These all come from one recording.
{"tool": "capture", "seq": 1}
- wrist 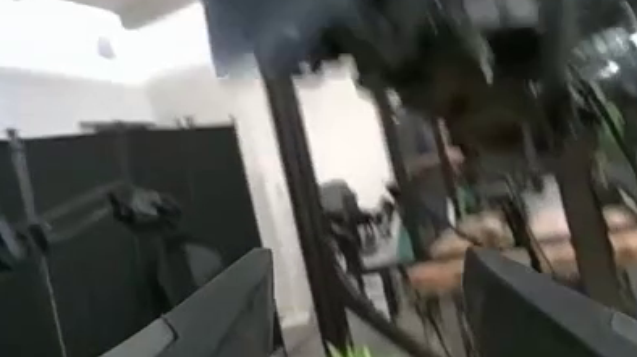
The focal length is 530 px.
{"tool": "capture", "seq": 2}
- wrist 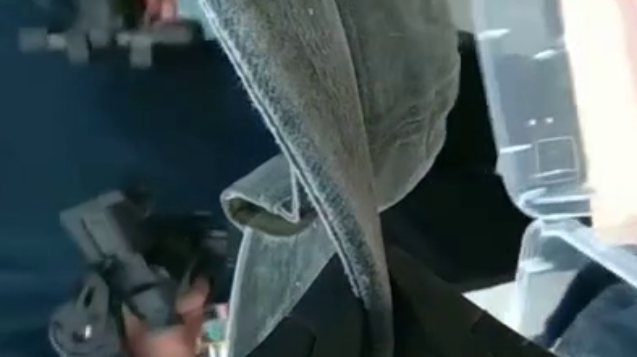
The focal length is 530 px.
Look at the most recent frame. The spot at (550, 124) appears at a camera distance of 0.40 meters.
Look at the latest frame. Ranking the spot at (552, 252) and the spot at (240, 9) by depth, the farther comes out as the spot at (552, 252).
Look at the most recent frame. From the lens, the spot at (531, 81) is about 0.39 meters away.
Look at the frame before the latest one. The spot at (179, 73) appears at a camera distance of 4.27 meters.
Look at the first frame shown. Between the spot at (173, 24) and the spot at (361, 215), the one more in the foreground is the spot at (361, 215).
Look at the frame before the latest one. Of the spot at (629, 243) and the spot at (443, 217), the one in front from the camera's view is the spot at (629, 243).
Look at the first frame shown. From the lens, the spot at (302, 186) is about 0.76 meters away.
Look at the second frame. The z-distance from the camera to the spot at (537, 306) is 0.37 meters.
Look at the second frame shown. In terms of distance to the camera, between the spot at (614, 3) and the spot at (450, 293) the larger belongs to the spot at (614, 3).
